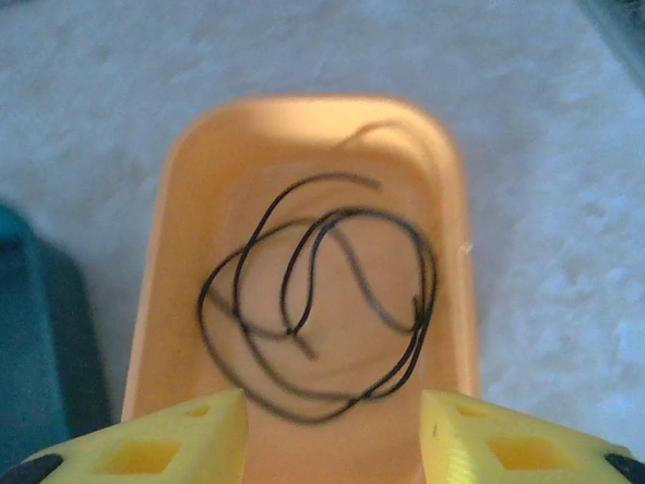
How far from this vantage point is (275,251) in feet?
0.93

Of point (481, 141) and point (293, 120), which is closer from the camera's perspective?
point (293, 120)

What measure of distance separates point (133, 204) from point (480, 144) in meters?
0.25

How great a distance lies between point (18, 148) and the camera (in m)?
0.33

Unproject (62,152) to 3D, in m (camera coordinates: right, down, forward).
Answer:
(-0.196, -0.068, 0.326)

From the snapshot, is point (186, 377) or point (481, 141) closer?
point (186, 377)

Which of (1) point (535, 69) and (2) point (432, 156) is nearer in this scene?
(2) point (432, 156)

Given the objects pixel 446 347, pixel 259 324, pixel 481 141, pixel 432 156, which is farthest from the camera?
pixel 481 141

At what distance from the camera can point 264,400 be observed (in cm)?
25.5

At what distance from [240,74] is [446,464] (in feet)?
1.06

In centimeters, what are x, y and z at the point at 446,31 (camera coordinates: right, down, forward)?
(9.7, -16.5, 33.5)

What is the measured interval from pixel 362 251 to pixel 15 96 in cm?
30.5

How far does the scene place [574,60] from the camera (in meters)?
0.32

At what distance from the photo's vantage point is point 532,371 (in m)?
0.25

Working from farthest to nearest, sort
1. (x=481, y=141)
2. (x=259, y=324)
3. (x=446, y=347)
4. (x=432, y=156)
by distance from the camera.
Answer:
(x=481, y=141) → (x=259, y=324) → (x=432, y=156) → (x=446, y=347)

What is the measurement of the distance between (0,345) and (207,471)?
0.29 meters

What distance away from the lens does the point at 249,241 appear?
281 mm

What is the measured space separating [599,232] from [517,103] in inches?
4.27

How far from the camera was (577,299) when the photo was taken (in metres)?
0.26

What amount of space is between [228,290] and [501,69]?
25.6cm

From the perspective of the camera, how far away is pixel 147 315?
8.42 inches

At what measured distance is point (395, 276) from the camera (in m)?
0.27

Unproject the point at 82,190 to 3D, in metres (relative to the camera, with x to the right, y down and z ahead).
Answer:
(-0.175, -0.038, 0.314)
